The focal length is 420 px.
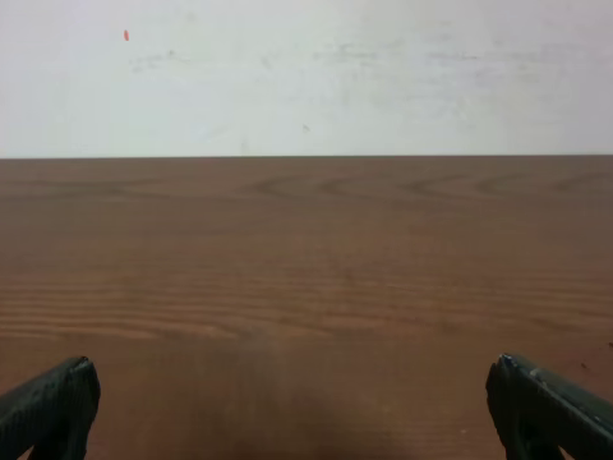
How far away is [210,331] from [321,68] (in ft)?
1.28

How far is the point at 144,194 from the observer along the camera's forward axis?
1.687ft

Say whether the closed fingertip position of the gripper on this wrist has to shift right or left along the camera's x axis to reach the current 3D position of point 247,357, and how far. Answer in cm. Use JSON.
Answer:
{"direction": "left", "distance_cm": 4.1}

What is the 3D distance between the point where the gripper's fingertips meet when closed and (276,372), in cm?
21.3

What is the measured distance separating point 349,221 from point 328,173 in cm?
12.5

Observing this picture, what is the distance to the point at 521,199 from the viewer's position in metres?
0.52

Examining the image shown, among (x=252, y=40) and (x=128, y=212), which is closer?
(x=128, y=212)

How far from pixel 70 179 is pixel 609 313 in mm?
619

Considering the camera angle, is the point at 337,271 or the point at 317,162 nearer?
the point at 337,271

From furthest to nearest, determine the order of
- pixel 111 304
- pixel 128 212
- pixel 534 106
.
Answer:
1. pixel 534 106
2. pixel 128 212
3. pixel 111 304

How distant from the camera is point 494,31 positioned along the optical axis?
1.789 feet

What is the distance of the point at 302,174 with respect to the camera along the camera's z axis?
572 millimetres

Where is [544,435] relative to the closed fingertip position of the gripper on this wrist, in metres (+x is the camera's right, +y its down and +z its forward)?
(0.048, 0.005, -0.016)

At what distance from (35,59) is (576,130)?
77.1 cm

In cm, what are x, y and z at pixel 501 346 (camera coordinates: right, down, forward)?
(15.0, 9.0, 32.1)

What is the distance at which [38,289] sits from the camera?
363mm

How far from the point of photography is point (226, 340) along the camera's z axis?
31.9cm

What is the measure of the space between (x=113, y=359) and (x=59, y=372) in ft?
0.82

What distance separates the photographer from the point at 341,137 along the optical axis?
0.61 meters

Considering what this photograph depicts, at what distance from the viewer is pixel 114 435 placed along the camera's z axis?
0.25 meters

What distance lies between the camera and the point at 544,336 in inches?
13.00

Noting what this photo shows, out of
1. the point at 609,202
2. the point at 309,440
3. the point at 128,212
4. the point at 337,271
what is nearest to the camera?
the point at 309,440

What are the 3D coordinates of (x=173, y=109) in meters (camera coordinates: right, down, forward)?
(-0.188, -0.169, 0.577)

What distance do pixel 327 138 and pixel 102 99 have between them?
32.0cm

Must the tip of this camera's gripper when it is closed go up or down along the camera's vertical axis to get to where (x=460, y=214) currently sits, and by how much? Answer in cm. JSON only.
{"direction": "up", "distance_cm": 5.3}

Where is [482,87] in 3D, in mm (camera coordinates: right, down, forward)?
(245, -200, 585)

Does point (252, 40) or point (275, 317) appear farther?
point (252, 40)
